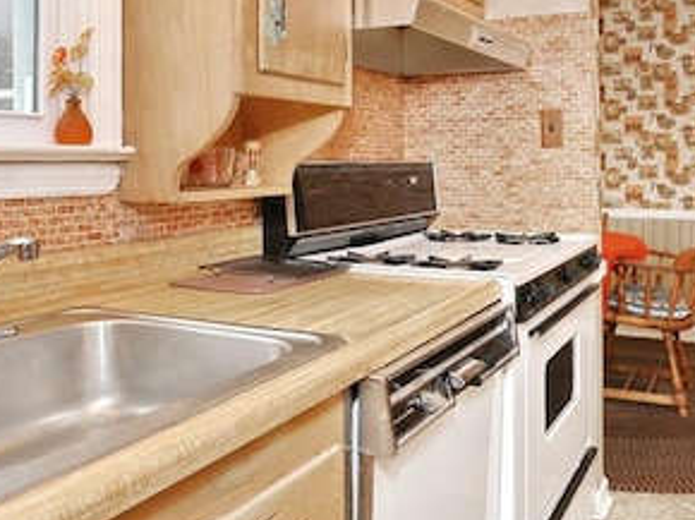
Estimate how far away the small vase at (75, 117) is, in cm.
153.6
